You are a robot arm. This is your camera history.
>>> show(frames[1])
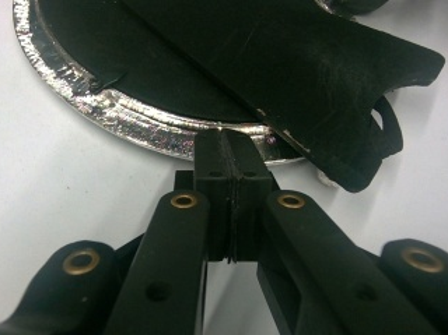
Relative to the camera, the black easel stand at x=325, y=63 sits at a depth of 0.11 m.
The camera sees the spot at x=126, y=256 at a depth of 0.06 m.
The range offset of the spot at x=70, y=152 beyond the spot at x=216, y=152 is 0.02 m.
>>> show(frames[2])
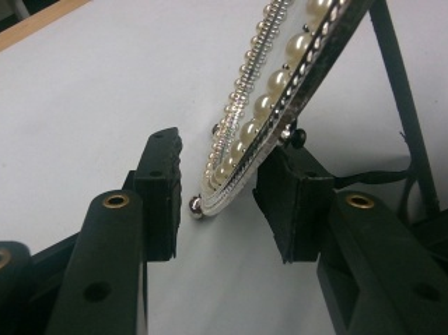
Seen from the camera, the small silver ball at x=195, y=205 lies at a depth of 0.16 m.
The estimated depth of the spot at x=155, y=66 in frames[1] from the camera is 0.12 m.
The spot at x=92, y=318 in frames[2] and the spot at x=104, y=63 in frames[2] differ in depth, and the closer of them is the spot at x=92, y=318 in frames[2].
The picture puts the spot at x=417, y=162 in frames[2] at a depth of 0.18 m.
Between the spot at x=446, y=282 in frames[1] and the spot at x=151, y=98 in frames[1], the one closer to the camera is the spot at x=446, y=282 in frames[1].
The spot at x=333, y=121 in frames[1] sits 0.10 m from the camera.
